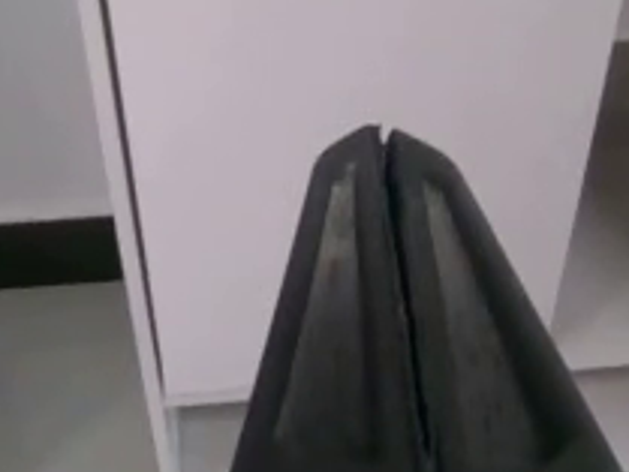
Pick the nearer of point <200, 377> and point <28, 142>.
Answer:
point <200, 377>
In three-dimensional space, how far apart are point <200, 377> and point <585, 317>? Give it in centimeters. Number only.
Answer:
26.1
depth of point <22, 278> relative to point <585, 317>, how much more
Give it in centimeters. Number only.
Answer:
19.3
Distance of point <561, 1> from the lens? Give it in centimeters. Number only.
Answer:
45.9
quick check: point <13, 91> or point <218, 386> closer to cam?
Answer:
point <218, 386>
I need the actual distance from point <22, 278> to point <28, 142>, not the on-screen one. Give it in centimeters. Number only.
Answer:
13.7
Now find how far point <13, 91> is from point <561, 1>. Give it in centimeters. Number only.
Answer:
45.2
